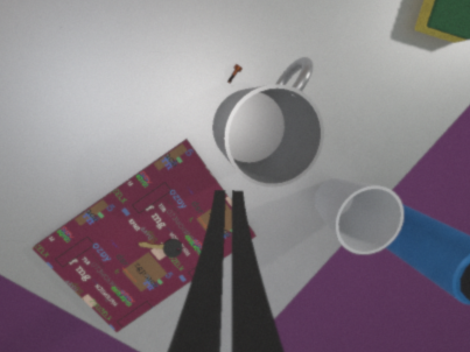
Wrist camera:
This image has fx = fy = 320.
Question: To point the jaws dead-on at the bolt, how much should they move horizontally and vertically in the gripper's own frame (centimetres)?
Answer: Right 0.5 centimetres, then up 3.2 centimetres

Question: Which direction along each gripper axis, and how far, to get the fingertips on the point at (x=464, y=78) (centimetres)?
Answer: Right 28.5 centimetres, then up 2.2 centimetres, then forward 28.4 centimetres

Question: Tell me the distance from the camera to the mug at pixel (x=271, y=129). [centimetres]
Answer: 36.7 centimetres

